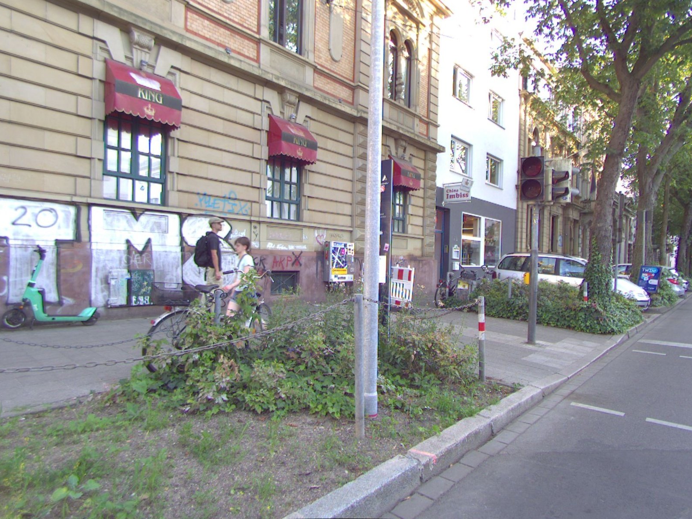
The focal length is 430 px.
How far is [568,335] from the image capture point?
8.35 meters

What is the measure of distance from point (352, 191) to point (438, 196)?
206 inches

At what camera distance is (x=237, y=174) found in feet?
30.7

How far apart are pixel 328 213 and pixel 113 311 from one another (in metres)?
5.89

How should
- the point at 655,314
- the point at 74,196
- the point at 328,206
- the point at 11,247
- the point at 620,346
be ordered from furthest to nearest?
the point at 655,314, the point at 328,206, the point at 620,346, the point at 74,196, the point at 11,247

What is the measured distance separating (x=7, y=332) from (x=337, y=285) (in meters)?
4.65

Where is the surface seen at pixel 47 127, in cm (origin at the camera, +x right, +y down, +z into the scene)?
(-475, -201, 677)

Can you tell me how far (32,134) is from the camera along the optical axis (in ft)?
21.5

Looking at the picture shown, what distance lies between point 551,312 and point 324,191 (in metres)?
6.25

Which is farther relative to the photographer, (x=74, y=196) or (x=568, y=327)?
(x=568, y=327)

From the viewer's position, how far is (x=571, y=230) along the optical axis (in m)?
30.0

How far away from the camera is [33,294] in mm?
6266

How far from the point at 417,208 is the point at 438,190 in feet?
5.92

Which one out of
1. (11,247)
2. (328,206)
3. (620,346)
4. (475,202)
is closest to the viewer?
(11,247)

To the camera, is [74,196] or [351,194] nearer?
[74,196]

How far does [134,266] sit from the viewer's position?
25.0 ft

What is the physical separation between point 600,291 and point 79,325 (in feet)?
35.3

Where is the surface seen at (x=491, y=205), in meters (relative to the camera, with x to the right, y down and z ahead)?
(6.82, -2.42, 19.98)

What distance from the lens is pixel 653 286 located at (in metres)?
14.9

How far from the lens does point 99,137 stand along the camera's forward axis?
7380mm

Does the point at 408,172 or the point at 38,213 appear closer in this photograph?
the point at 38,213

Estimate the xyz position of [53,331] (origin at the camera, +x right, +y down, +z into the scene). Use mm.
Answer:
(-4188, 990, 6077)

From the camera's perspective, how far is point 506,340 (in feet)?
24.8
